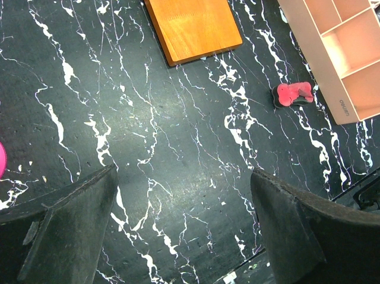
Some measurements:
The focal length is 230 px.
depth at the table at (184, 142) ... 13 inches
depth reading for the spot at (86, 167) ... 11 inches
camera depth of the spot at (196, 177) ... 13 inches
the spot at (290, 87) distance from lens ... 15 inches
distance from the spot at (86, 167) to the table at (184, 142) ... 5 inches
